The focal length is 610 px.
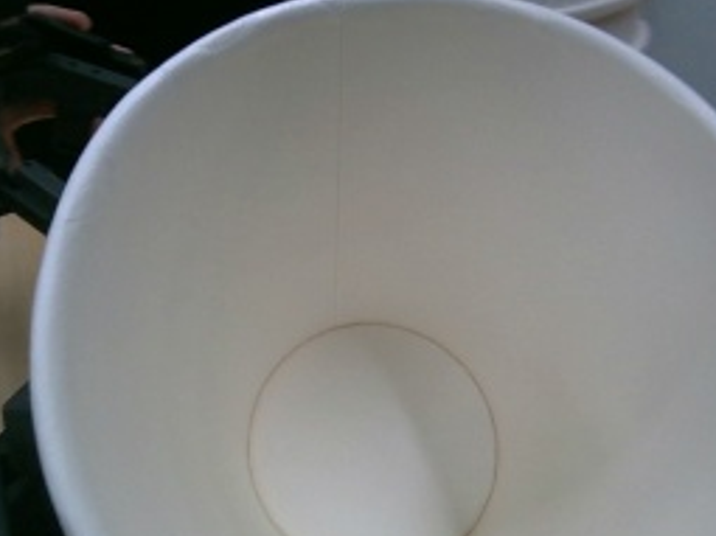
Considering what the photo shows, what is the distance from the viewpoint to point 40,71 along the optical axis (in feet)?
0.87

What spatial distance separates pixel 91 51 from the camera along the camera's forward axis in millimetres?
286

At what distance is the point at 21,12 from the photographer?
26.6 cm

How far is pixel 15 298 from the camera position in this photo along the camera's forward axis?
0.41 meters

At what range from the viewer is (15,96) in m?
0.27

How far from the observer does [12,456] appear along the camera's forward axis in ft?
0.20

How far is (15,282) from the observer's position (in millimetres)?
428

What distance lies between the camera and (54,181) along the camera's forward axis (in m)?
0.22

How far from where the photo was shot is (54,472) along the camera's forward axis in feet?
0.17
